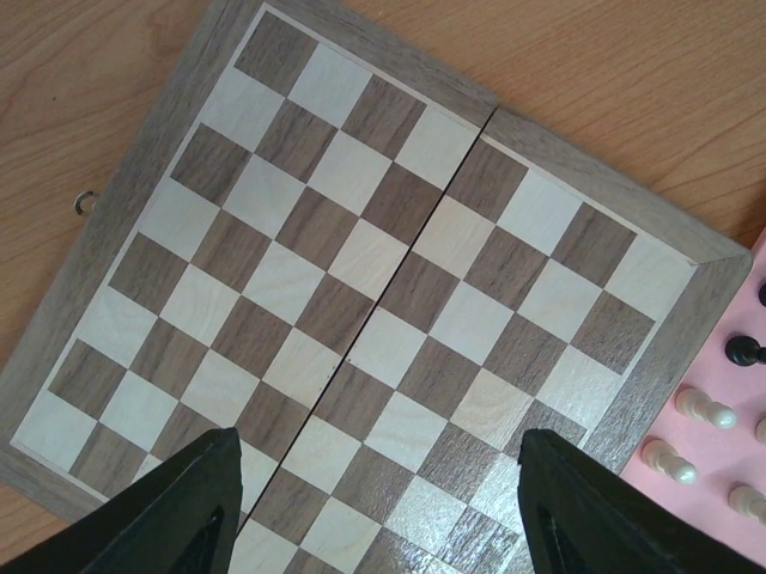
fingertips to the checked chessboard seen at (368, 272), forward component along the gripper's pointing direction only?
Answer: 13.4cm.
fingertips to the pink tray seen at (727, 457), forward component along the gripper's pointing direction only?
Answer: 11.3cm.
Based on this wrist cam shot, is the pink tray seen at (727, 457) left of where the TCP is now? Return a boolean.
Answer: False
Sideways distance, fingertips to the checked chessboard seen at (368, 272)?
Answer: Left by 0.7cm.
